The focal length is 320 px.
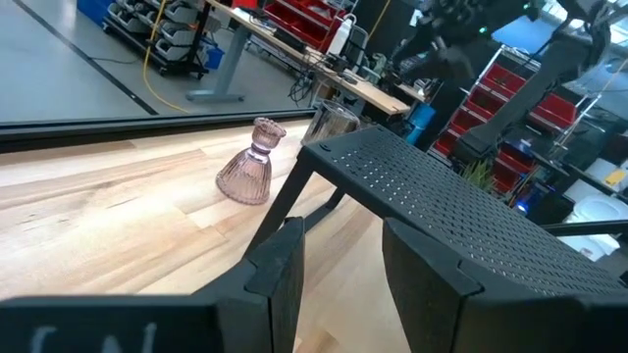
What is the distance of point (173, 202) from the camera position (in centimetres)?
32.0

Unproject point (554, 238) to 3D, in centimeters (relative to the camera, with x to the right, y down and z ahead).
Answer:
(26.3, 6.5, 34.7)

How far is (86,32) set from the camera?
2.836 m

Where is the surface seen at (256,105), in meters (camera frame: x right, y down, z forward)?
(-0.628, -0.778, 3.328)

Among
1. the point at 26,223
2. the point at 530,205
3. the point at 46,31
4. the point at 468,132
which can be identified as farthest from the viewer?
the point at 530,205

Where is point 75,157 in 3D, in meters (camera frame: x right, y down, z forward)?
(-0.236, -0.022, 0.307)

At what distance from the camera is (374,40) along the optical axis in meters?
3.518

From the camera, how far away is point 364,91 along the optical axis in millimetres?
2220

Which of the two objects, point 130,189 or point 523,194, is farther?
point 523,194

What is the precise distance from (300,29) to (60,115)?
8.629ft

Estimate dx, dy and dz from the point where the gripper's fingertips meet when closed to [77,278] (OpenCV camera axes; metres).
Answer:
(-0.175, 0.049, 0.106)

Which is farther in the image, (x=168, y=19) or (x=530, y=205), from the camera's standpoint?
(x=530, y=205)

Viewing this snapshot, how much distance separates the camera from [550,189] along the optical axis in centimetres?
366.3

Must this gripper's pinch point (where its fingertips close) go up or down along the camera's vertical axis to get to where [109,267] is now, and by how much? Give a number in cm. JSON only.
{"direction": "down", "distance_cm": 4.6}

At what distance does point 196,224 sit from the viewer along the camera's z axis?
31.1cm

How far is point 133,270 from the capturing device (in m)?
0.241

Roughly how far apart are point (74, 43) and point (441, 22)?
309.4 centimetres

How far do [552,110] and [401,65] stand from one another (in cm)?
398.4

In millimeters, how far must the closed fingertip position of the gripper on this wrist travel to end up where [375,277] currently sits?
289

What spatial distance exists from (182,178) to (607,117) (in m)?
4.661

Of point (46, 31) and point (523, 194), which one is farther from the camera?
point (523, 194)

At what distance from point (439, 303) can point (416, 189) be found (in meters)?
0.209

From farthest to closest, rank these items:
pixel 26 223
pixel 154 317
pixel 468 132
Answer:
1. pixel 468 132
2. pixel 26 223
3. pixel 154 317

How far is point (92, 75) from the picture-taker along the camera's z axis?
225.5cm

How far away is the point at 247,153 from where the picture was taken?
1.245 feet

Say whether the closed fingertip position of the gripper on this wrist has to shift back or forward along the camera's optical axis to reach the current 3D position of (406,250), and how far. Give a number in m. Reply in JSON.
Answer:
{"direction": "back", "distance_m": 0.027}

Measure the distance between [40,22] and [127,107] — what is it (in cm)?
132.9
